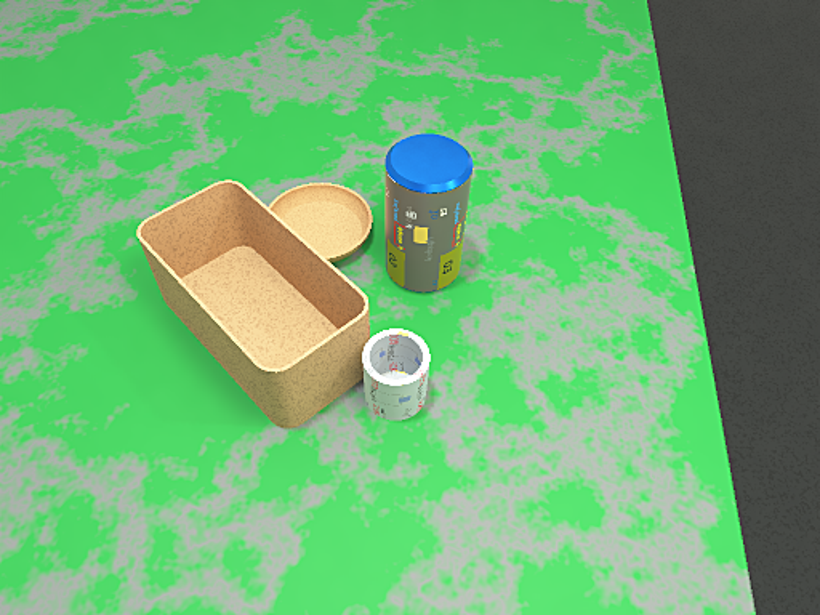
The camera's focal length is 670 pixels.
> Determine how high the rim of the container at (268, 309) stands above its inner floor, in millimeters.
75 millimeters
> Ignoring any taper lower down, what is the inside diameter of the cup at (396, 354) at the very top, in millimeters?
38 millimeters
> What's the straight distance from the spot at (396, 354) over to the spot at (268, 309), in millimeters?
124 millimeters
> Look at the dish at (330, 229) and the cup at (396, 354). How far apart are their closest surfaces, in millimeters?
111 millimeters
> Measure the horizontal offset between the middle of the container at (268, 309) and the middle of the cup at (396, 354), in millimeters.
124 millimeters
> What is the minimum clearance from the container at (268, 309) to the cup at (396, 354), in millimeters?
4 millimeters
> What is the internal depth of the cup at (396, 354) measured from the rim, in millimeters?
49 millimeters
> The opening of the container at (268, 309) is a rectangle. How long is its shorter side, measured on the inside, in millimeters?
87 millimeters
